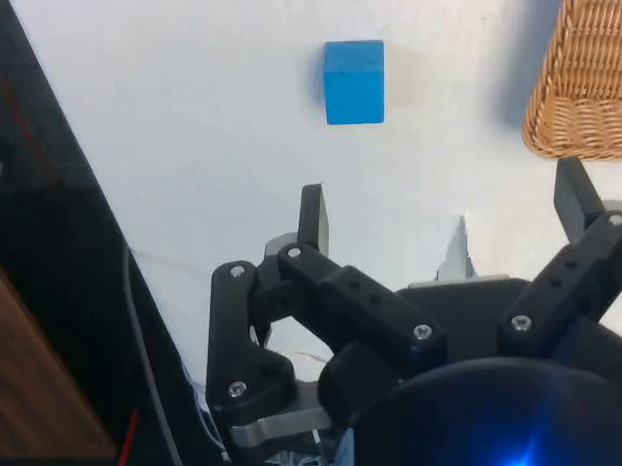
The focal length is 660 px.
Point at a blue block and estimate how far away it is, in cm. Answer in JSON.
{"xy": [355, 81], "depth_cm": 52.8}
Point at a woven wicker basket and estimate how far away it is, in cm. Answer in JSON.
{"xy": [617, 81], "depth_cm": 56.8}
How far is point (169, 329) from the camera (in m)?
0.852
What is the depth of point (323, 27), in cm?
55.0
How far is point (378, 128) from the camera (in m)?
0.619
